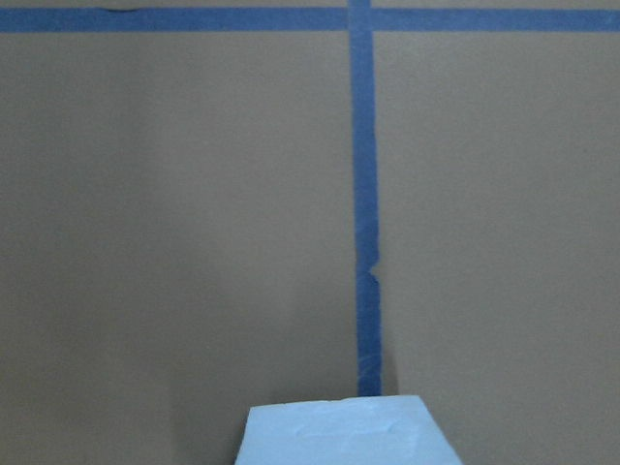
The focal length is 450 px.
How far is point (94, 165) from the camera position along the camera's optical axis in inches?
6.80

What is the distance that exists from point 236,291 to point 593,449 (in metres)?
0.159

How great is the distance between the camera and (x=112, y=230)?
0.172m

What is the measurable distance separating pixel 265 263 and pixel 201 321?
0.033 metres

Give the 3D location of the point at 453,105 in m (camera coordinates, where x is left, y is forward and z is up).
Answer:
(-0.059, 0.185, 0.053)

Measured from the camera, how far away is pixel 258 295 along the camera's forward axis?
0.575ft

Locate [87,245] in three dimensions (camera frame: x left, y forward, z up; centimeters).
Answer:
(8.5, 17.1, -0.4)

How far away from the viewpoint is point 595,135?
0.620 ft

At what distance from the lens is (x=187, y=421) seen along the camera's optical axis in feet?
0.562

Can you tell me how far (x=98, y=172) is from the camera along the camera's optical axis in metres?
0.173

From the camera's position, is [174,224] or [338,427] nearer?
[338,427]

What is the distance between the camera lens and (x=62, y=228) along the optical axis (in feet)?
0.560

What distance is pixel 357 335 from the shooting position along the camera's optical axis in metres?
0.178

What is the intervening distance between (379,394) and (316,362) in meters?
0.028

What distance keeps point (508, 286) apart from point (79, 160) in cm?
17.6

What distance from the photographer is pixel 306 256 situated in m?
0.177

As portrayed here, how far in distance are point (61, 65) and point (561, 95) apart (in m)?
0.203

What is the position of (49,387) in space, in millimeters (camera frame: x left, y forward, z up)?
(97, 168, -58)

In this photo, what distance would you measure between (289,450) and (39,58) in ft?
0.554

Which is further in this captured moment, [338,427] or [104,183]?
[104,183]

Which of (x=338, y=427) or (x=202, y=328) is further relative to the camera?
(x=202, y=328)
